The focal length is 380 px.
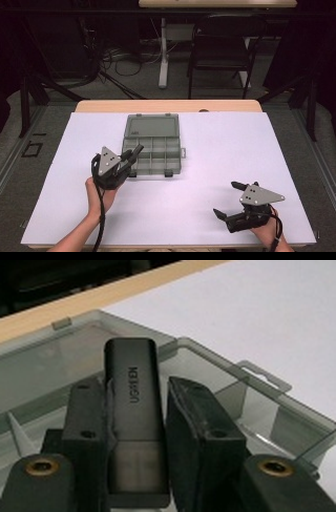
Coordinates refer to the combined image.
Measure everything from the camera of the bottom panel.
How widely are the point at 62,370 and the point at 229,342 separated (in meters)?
0.159

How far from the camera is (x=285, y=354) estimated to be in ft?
1.183

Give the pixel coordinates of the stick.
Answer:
(134, 396)

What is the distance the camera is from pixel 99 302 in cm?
47.5

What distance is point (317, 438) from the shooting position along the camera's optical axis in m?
0.232

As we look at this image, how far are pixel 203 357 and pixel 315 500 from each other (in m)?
0.224

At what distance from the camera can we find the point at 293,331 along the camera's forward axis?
39.3cm

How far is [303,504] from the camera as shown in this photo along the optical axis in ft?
0.212

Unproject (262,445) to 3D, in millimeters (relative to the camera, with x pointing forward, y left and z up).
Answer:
(262, -62, -40)

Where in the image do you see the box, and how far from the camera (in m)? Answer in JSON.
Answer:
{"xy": [303, 414], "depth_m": 0.239}

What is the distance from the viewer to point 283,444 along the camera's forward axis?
0.256 meters

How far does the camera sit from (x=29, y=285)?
1109mm

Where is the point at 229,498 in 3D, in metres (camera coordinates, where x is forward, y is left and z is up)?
(0.082, -0.013, -0.024)

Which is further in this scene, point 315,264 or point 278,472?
point 315,264

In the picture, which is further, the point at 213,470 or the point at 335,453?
the point at 335,453

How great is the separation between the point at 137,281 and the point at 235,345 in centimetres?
21.7

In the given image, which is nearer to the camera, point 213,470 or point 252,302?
point 213,470

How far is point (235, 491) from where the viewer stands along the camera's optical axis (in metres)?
0.081

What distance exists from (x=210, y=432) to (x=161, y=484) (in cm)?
2.3
